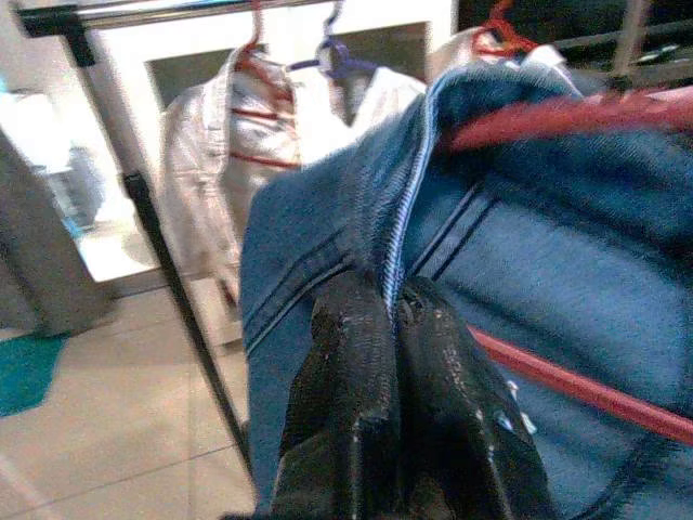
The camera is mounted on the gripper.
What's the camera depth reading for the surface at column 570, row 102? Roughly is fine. 10 centimetres.
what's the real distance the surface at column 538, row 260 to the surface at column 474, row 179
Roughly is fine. 3 centimetres.
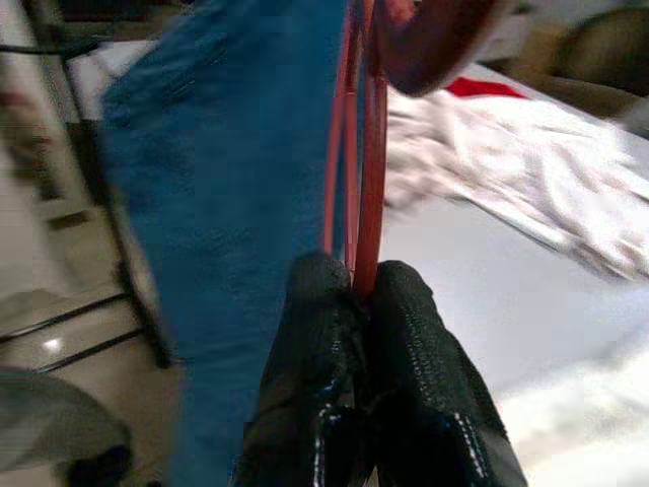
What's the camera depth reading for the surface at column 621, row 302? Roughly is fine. 37 centimetres.
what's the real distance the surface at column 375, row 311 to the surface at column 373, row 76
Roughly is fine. 4 centimetres.
